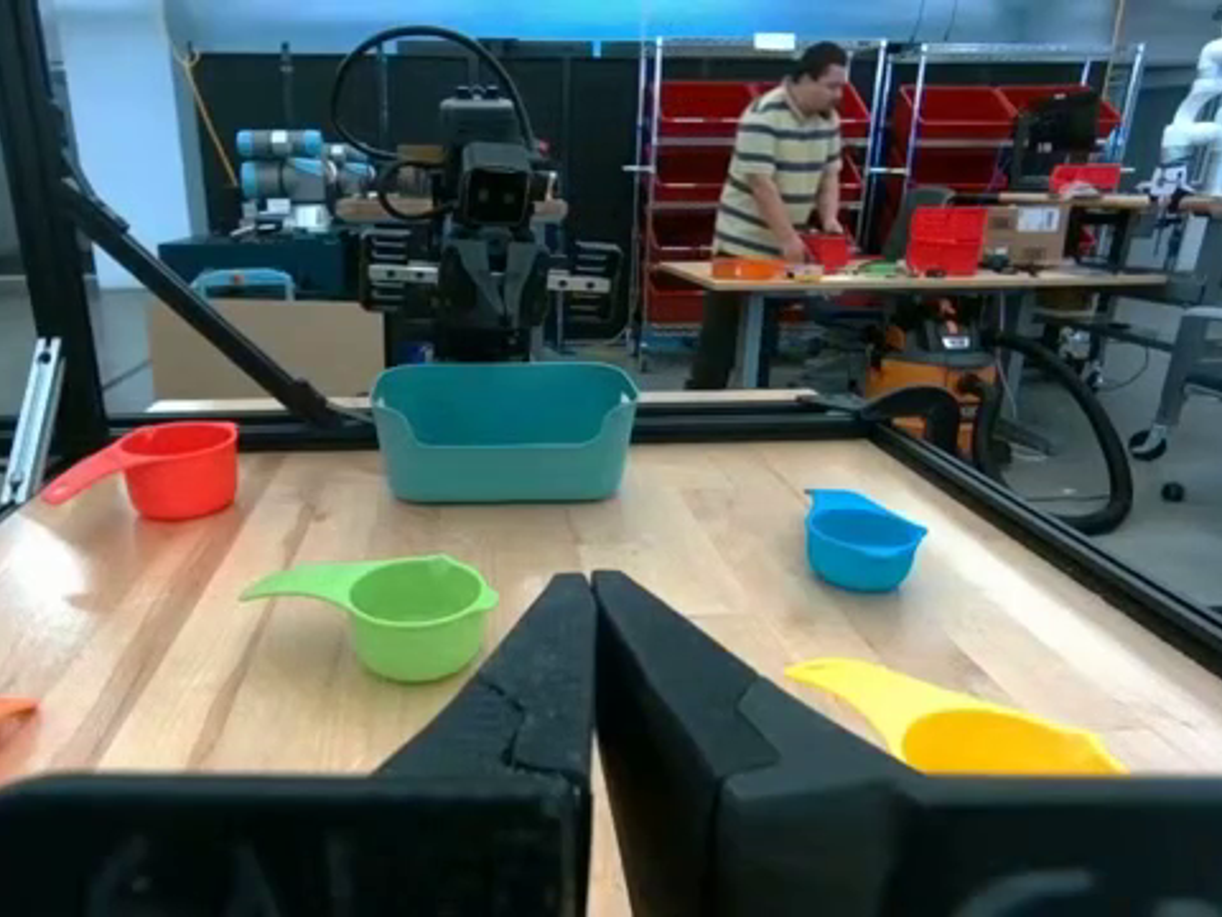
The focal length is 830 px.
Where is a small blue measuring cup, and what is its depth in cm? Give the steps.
Location: (864, 543)
Endpoints: (806, 522), (909, 566)
Apparent span = sqrt((909 - 806)^2 + (566 - 522)^2) = 112 px
Real span: about 6.4 cm
Depth = focal length * real span / apparent span = 830 * 6.4 / 112 = 47.4 cm
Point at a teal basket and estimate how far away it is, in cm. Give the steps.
Location: (467, 449)
Endpoints: (378, 431), (630, 431)
Apparent span = 630 - 378 = 252 px
Real span: about 17.8 cm
Depth = focal length * real span / apparent span = 830 * 17.8 / 252 = 58.6 cm
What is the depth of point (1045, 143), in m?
3.450
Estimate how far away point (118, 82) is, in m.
3.864
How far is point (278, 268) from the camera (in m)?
2.446
